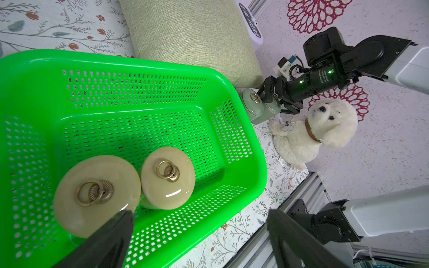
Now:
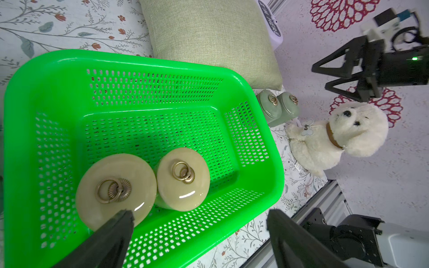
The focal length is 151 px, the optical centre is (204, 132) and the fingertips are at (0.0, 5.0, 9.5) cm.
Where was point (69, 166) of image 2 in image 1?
[47, 171]
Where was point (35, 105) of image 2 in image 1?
[4, 108]
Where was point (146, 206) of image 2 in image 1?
[131, 207]
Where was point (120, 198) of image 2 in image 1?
[102, 200]
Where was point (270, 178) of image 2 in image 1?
[254, 173]
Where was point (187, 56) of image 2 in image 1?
[169, 56]
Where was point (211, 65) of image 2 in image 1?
[194, 65]
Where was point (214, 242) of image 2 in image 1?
[200, 237]
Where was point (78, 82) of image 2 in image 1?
[53, 83]
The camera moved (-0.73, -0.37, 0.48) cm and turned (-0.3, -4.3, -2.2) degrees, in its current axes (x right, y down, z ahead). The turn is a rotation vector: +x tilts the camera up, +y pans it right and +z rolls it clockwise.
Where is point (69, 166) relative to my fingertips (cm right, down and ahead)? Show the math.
Same point in image 1: (47, 171)
Lens distortion: small
Without the rotation = (47, 171) rotated by (0.3, 4.3, 2.2) degrees = (68, 162)
Shift in y = 162 - 166 = -4 px, too small to triangulate
Depth by eye ~ 20.4 cm
Right of the camera ~ -18.3 cm
Down from the camera ~ 4.3 cm
From the fingertips = (right, down, depth) - fingertips = (-18.3, 4.3, 20.4) - (0.0, 5.0, 9.5) = (-18.3, -0.7, 10.9) cm
Between the fingers? no
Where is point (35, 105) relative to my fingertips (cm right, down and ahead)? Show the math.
Same point in image 1: (4, 108)
Lens distortion: small
Without the rotation = (4, 108) rotated by (0.3, 4.3, 2.2) degrees = (33, 103)
Shift in x = 33 - 35 = -2 px, too small to triangulate
Depth by eye ~ 15.9 cm
Right of the camera ~ -18.0 cm
Down from the camera ~ -2.7 cm
From the fingertips = (right, down, depth) - fingertips = (-18.0, -2.7, 15.9) - (0.0, 5.0, 9.5) = (-18.0, -7.7, 6.4) cm
Between the fingers? no
